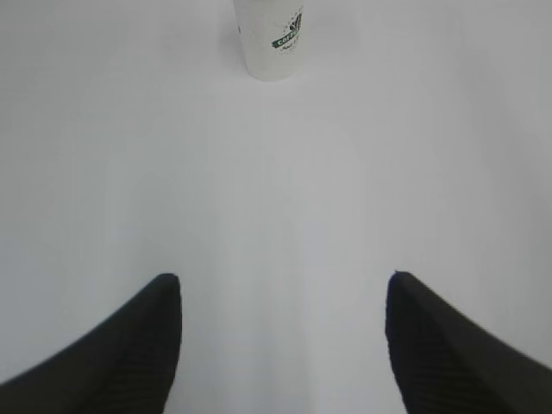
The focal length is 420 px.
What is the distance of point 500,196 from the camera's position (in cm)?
39.5

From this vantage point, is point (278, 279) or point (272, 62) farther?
point (272, 62)

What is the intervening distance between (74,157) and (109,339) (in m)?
0.397

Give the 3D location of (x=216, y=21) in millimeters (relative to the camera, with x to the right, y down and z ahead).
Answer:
(-77, -220, 545)

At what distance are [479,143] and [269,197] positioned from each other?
0.719 feet

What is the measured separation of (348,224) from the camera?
0.384 m

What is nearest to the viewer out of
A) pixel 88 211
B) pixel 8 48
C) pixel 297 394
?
pixel 297 394

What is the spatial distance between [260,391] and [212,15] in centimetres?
44.9

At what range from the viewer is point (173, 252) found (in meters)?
0.372

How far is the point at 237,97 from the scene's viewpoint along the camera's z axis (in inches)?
18.58

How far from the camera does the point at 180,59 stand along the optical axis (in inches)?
19.99

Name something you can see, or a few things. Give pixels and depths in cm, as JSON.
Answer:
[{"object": "paper cup", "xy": [268, 40], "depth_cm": 42.9}]

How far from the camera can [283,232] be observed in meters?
0.381

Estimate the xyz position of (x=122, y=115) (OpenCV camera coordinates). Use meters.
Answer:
(-0.166, -0.084, 0.461)

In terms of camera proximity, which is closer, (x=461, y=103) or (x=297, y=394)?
(x=297, y=394)

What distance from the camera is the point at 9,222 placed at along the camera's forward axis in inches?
15.42

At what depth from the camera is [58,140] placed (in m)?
0.443

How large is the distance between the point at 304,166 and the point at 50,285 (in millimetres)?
249
